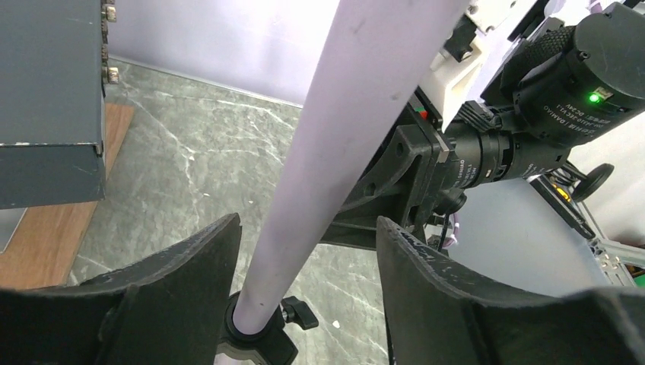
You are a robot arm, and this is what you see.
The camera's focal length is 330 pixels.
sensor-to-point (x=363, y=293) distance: 19 inches
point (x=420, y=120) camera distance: 7 inches
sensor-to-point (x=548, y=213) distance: 29 inches
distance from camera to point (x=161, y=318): 3 inches
